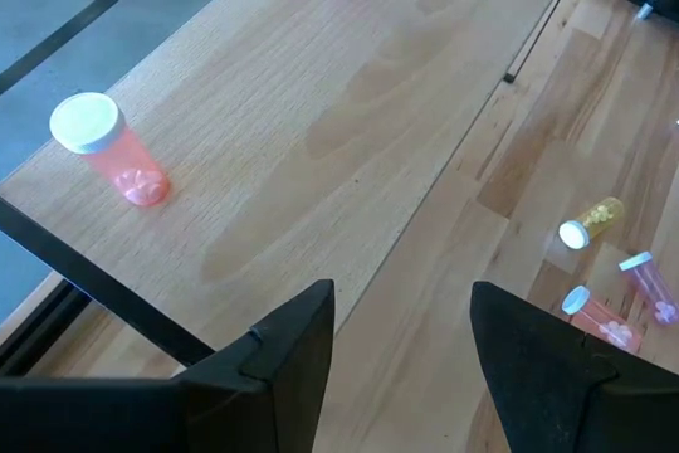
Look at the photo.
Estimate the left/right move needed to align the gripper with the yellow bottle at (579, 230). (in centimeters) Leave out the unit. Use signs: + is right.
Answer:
17.8
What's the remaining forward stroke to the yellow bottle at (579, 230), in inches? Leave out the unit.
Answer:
10.0
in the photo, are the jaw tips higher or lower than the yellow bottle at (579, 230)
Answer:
lower
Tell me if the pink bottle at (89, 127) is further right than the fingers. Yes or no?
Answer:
no
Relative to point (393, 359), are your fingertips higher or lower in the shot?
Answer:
higher
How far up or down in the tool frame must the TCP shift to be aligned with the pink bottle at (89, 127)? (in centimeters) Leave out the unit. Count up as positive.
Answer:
3.9
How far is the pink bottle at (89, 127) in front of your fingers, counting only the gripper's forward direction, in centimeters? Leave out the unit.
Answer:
7.1
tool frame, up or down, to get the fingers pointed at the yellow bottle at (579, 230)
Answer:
down
